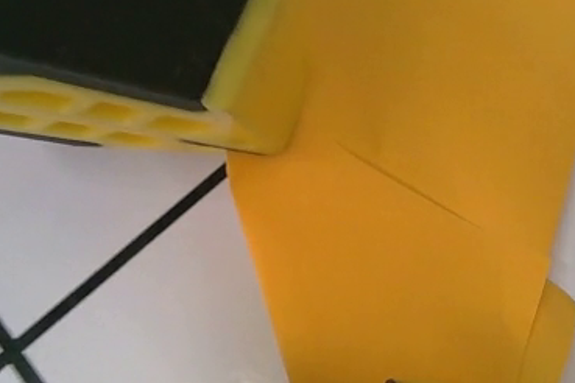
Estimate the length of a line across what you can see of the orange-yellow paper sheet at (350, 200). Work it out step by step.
Real span: about 7.9 cm
Edge pixels: (232, 185), (555, 226)
Apparent span = sqrt((555 - 232)^2 + (226 - 185)^2) = 326 px
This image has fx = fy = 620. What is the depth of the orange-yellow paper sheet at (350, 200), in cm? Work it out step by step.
Depth = focal length * real span / apparent span = 620 * 7.9 / 326 = 15.0 cm
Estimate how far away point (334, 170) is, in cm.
15.6
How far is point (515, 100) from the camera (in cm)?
16.0
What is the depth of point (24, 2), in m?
0.073
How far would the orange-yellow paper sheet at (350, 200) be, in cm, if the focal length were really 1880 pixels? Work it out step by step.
Depth = focal length * real span / apparent span = 1880 * 7.9 / 326 = 45.6 cm
